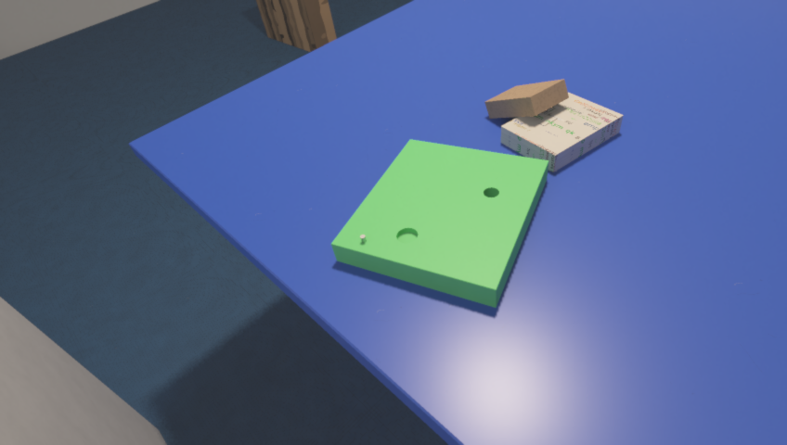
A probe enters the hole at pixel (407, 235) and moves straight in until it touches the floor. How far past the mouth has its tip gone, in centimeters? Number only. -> 0.7
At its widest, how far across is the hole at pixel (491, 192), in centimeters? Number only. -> 1.9
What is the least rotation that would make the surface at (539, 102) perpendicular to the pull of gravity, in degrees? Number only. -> 65
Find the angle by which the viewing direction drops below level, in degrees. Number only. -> 43
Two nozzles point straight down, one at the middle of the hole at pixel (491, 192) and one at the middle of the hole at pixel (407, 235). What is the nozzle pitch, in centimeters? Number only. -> 11.8
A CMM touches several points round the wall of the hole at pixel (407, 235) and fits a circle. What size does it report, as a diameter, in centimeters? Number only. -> 2.5
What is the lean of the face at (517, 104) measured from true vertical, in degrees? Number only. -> 0
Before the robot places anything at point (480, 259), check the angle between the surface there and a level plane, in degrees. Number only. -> 0
